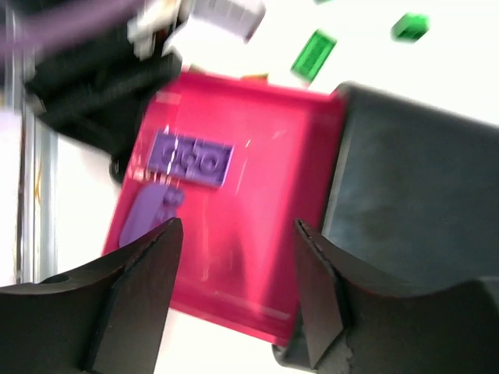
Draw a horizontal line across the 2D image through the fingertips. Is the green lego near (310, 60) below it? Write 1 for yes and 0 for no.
0.
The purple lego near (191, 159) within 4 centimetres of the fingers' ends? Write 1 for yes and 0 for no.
0
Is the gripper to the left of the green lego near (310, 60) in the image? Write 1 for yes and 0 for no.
1
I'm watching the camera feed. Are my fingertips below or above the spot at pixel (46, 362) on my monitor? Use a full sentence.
The fingertips appear above the spot at pixel (46, 362) in the shot.
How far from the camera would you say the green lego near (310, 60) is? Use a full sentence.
The distance from the camera to the green lego near (310, 60) comes out to 37.4 centimetres.
